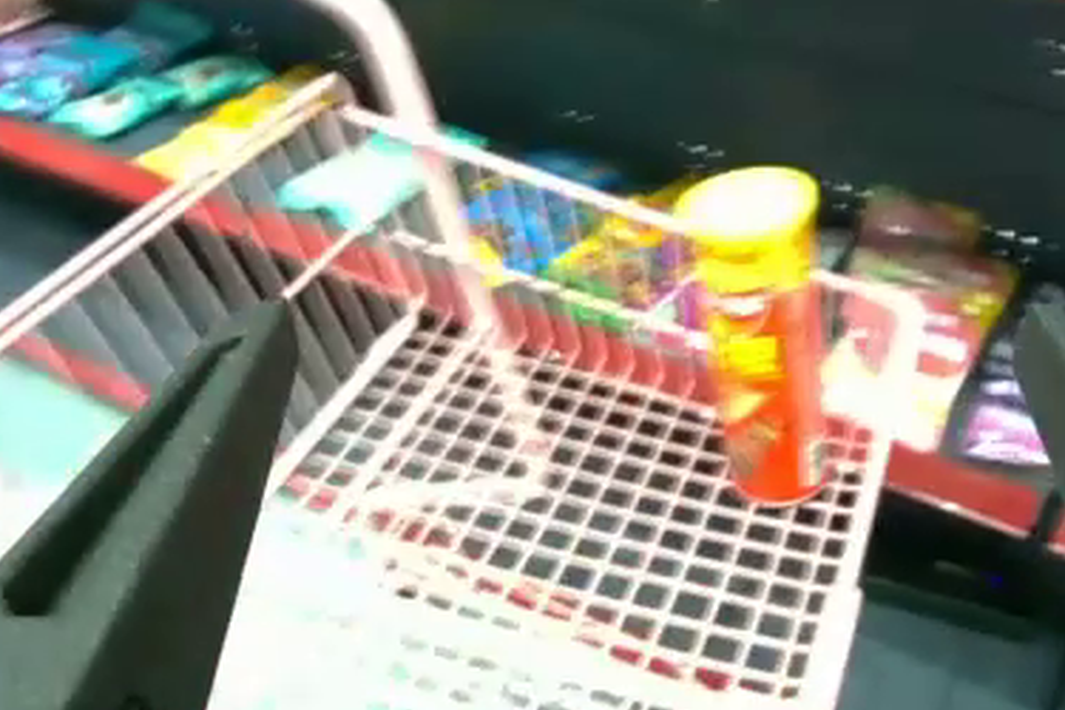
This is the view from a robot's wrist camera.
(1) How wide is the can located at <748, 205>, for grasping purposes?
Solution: Roughly 6.1 centimeters.
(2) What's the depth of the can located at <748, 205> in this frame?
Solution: It's 48.5 centimeters away.
